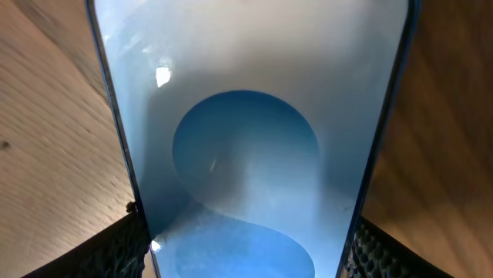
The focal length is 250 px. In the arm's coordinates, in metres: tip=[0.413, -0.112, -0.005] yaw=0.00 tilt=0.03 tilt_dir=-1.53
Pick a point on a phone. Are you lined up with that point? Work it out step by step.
Phone: at (252, 82)
Spot straight below the gripper: (246, 228)
Offset right in the picture ≈ 0.001 m
Offset up in the picture ≈ 0.058 m
Picture right, in the arm's axes = (cos(yaw), sin(yaw)) = (cos(0.00), sin(0.00)) = (1.000, 0.000)
Picture up, in the arm's axes = (-sin(yaw), cos(yaw)) = (0.000, 1.000)
Move = offset right * picture right + offset up * picture up = 0.001 * (1.000, 0.000) + 0.058 * (0.000, 1.000) = (0.001, 0.058) m
Target = tip + move = (0.413, -0.112) + (0.001, 0.058) = (0.414, -0.054) m
Distance to move = sqrt(0.001^2 + 0.058^2) = 0.058 m
Lined up (within 0.02 m)? 0.058 >= 0.02, so no
